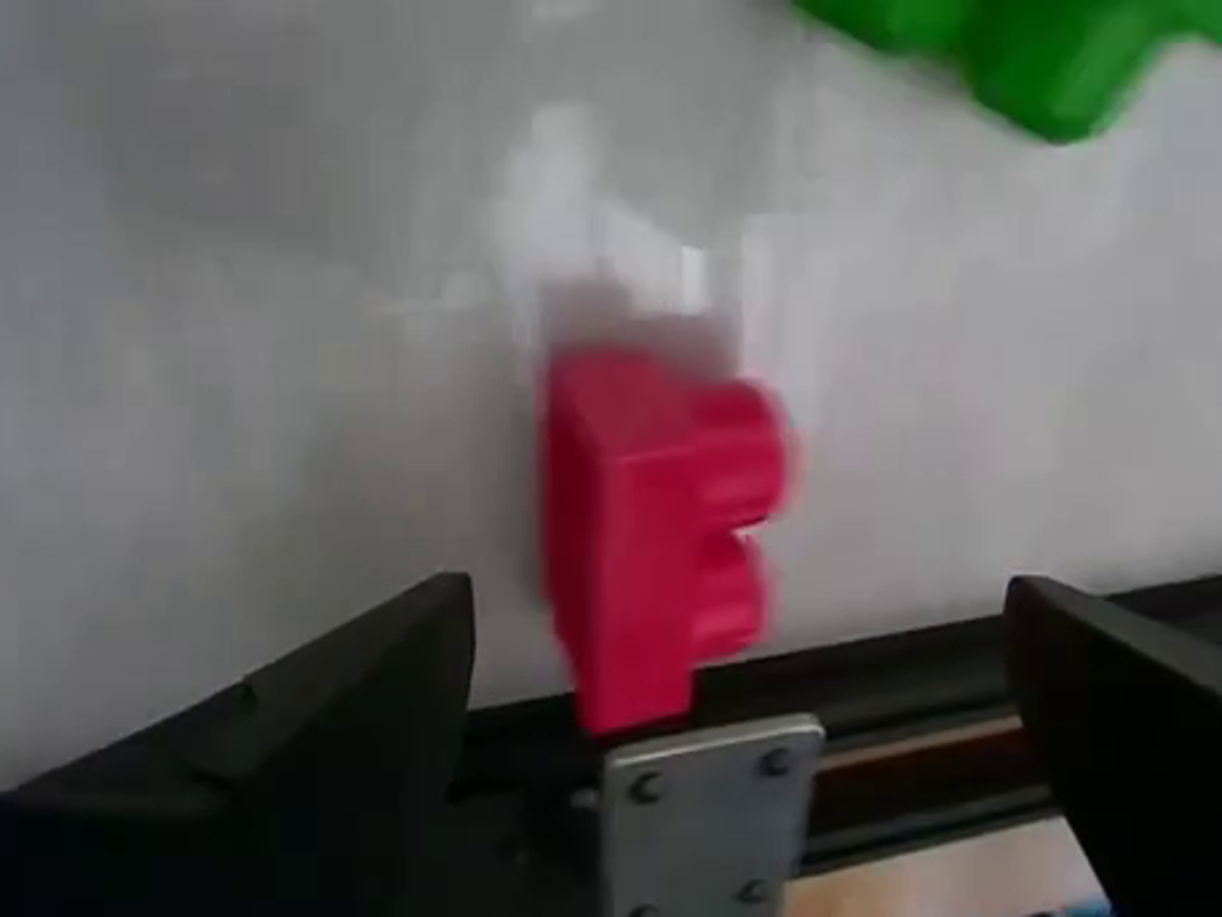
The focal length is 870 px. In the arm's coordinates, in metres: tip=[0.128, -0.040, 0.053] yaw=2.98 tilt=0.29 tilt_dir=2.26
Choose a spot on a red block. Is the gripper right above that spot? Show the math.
Red block: at (664, 442)
Where the gripper would land: (690, 526)
Offset right in the image ≈ -0.004 m
Offset up in the image ≈ 0.013 m
Image right, in the arm's axes = (cos(yaw), sin(yaw)) = (cos(2.98), sin(2.98)) = (-0.987, 0.161)
Image up, in the arm's axes = (-sin(yaw), cos(yaw)) = (-0.161, -0.987)
Move = offset right × image right + offset up × image up = -0.004 × (-0.987, 0.161) + 0.013 × (-0.161, -0.987) = (0.002, -0.013) m
Goal = tip + move = (0.128, -0.040) + (0.002, -0.013) = (0.130, -0.053) m
Length of the move = √(0.002² + (-0.013)²) = 0.013 m
Lined up (within 0.02 m)? 0.013 < 0.02, so yes
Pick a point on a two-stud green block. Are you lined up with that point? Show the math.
Two-stud green block: at (1054, 54)
Where the gripper would land: (690, 526)
Offset right in the image ≈ 0.049 m
Offset up in the image ≈ 0.063 m
Image right, in the arm's axes = (cos(yaw), sin(yaw)) = (cos(2.98), sin(2.98)) = (-0.987, 0.161)
Image up, in the arm's axes = (-sin(yaw), cos(yaw)) = (-0.161, -0.987)
Move = offset right × image right + offset up × image up = 0.049 × (-0.987, 0.161) + 0.063 × (-0.161, -0.987) = (-0.059, -0.054) m
Goal = tip + move = (0.128, -0.040) + (-0.059, -0.054) = (0.069, -0.094) m
Length of the move = √((-0.059)² + (-0.054)²) = 0.080 m
Lined up (within 0.02 m)? 0.080 ≥ 0.02, so no
